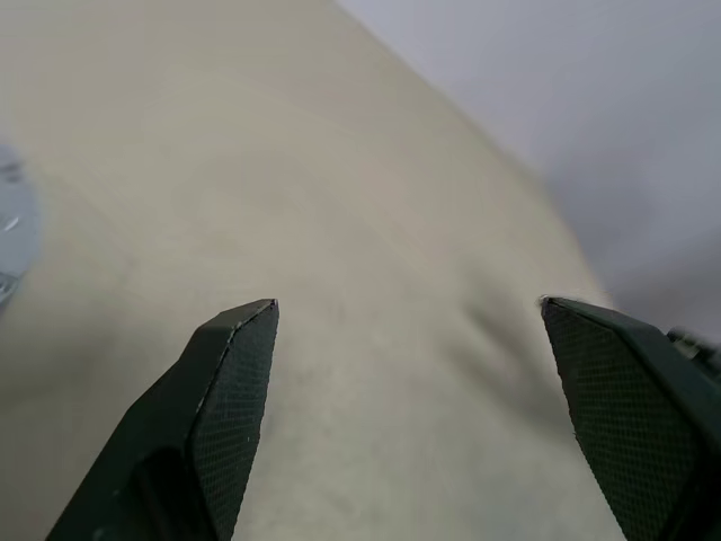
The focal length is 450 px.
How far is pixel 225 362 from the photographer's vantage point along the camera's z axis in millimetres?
70

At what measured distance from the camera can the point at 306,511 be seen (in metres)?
0.153

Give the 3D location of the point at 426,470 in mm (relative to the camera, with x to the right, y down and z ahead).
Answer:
(30, 91, 205)

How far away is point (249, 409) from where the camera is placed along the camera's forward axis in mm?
82

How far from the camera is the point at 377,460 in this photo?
18.9cm

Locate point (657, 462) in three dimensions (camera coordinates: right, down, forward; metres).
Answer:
(0.043, 0.027, 0.064)

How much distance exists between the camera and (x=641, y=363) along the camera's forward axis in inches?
2.66

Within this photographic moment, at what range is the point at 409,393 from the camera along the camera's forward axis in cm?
23.0

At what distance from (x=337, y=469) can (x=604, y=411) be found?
4.74 inches

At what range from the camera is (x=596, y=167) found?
0.850 meters

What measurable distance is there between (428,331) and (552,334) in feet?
0.579

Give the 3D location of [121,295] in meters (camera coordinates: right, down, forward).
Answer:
(-0.083, 0.008, 0.155)

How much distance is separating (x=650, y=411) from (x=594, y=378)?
0.016 metres

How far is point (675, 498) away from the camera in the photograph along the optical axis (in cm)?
6.0

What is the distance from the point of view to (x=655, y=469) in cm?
6.4

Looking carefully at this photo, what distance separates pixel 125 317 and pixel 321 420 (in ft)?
0.277

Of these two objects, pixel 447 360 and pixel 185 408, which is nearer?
pixel 185 408

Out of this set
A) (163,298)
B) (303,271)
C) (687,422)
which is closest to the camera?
(687,422)

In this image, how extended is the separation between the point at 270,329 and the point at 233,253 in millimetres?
114

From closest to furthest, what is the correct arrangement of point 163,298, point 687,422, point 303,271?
point 687,422
point 163,298
point 303,271

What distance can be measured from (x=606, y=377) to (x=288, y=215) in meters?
0.199

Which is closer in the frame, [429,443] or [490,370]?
[429,443]
